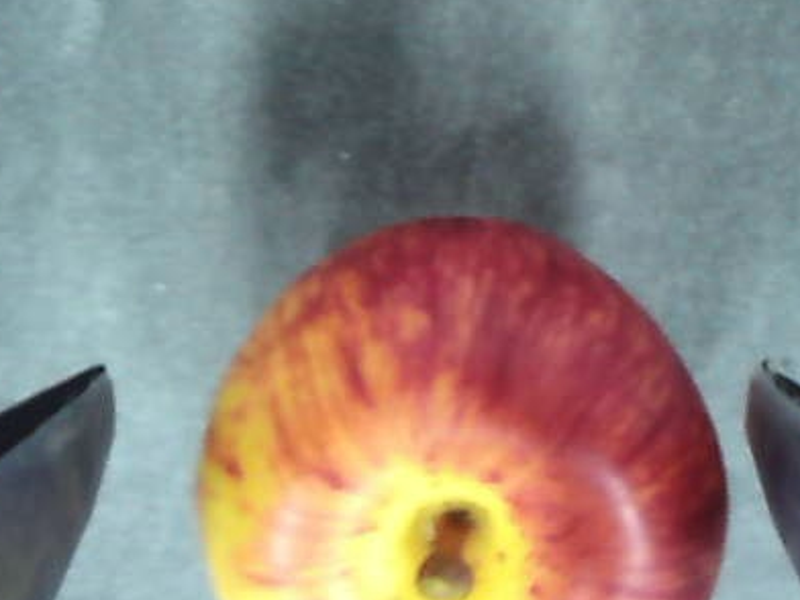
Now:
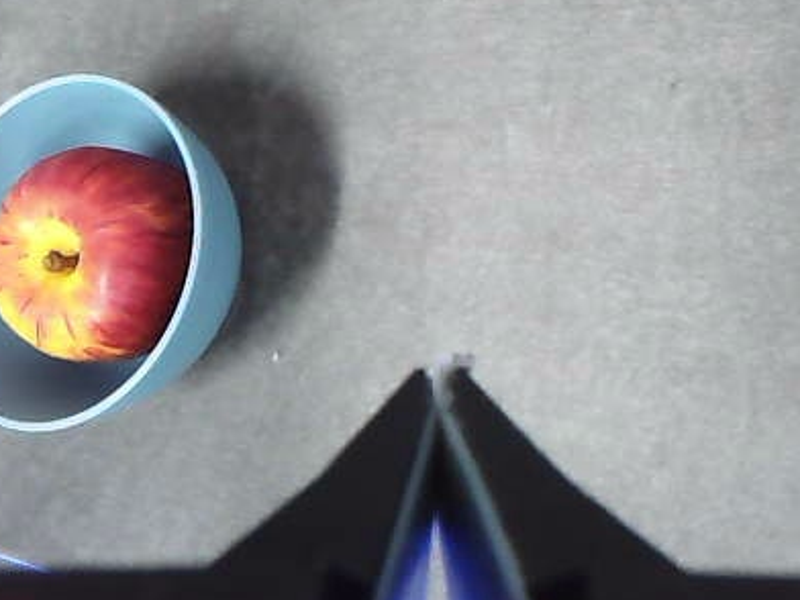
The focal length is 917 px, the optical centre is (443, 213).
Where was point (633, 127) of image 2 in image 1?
out of view
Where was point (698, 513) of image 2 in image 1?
out of view
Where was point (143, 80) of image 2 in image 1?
out of view
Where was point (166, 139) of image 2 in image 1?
out of view
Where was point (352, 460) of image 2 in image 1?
on the gripper
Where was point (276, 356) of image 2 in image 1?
out of view
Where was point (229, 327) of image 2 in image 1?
out of view
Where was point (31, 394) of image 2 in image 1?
out of view
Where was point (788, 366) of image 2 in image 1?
out of view
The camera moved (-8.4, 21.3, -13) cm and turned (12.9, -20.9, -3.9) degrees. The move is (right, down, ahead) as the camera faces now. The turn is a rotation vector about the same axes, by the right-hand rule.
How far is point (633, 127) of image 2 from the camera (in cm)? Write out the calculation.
Match in image 1: out of view, so can't triangulate
Depth by eye: about 29.9 cm
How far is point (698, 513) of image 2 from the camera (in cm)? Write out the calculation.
Match in image 1: out of view, so can't triangulate
Depth by eye: about 27.0 cm
